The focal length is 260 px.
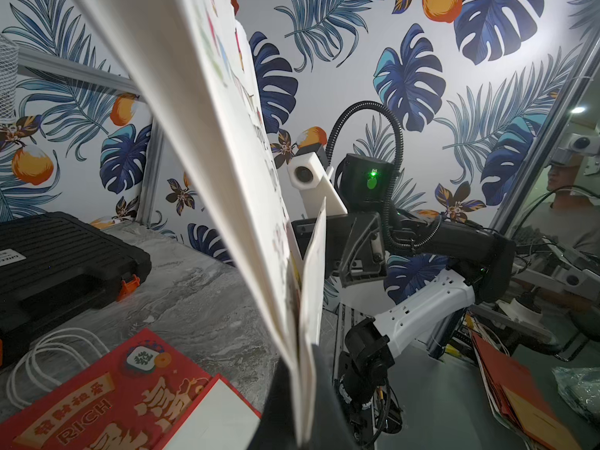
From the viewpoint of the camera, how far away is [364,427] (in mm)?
490

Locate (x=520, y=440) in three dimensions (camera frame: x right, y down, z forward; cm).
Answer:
(49.9, 45.5, 60.3)

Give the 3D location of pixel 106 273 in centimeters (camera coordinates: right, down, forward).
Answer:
(-37.8, 8.7, 51.7)

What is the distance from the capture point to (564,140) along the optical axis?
0.597 meters

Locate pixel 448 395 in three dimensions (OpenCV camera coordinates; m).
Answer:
(0.367, 0.391, 0.652)

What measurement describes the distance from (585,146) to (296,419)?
855mm

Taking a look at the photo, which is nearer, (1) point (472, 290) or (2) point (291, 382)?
(2) point (291, 382)

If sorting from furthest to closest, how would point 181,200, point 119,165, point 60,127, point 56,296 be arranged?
point 181,200
point 119,165
point 60,127
point 56,296

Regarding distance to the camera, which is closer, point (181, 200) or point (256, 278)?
point (256, 278)

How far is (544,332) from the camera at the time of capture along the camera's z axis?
45.80 inches

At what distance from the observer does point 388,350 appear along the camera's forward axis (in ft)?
1.616

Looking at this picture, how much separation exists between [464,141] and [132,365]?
85.0 cm

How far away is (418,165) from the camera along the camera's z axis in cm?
70.2

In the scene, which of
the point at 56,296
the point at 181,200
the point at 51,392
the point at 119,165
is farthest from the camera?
the point at 181,200

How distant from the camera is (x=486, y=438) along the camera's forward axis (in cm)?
57.7

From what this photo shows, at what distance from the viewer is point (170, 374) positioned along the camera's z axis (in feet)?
1.479

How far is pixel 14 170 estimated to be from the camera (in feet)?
1.767

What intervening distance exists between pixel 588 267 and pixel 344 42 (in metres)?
0.732

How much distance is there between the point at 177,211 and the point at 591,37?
1185mm

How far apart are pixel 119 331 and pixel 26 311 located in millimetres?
137

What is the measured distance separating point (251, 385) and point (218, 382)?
6.9 cm

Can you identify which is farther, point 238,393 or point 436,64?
point 436,64

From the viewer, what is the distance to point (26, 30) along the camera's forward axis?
0.468 meters
